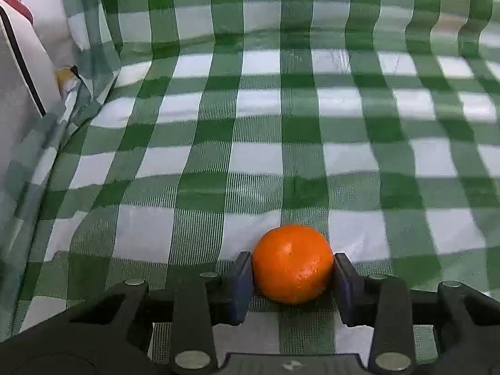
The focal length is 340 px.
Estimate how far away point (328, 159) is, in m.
0.23
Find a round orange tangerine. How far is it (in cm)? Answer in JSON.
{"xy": [293, 270], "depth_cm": 13.9}
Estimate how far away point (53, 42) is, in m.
0.21
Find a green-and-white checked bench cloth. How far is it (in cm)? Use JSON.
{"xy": [350, 129], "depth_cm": 24.3}
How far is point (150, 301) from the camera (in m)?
0.09
